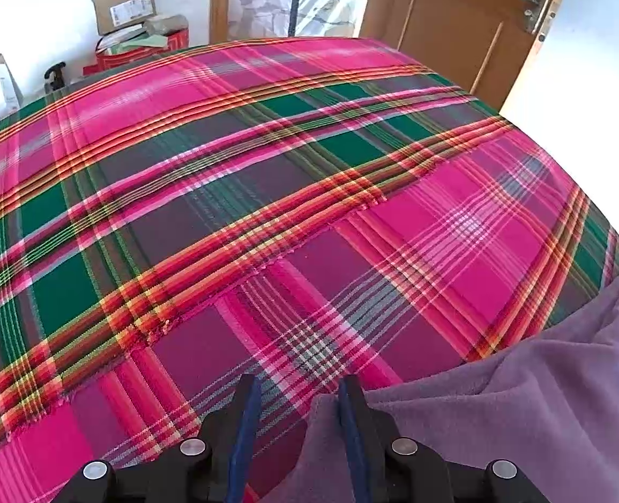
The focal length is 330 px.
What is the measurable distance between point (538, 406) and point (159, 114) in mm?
322

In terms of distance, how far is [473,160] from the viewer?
26.4 cm

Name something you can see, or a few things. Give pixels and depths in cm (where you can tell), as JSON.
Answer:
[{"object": "wooden door", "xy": [464, 11]}, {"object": "bed stand cardboard boxes", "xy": [124, 2]}, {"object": "plaid sheet", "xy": [208, 188], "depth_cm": 18.8}]

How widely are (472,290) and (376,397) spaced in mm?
89

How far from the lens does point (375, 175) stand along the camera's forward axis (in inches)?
8.60

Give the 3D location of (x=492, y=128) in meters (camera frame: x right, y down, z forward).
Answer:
(0.211, -0.151, 0.328)

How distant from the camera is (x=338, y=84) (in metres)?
0.312

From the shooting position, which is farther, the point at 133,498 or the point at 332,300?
the point at 332,300

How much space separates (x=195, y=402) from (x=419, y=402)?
9.3cm

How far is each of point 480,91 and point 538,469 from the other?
1167 millimetres

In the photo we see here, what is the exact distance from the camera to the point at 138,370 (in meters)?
0.119

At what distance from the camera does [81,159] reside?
0.196m

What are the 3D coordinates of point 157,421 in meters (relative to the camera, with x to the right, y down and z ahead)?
(-0.060, 0.065, 0.108)

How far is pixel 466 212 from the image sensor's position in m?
0.215

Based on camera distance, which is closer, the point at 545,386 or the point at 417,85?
the point at 545,386

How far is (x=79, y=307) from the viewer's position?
13.0 centimetres

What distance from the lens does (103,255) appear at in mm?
150

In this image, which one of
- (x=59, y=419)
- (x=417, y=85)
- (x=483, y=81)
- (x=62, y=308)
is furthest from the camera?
(x=483, y=81)
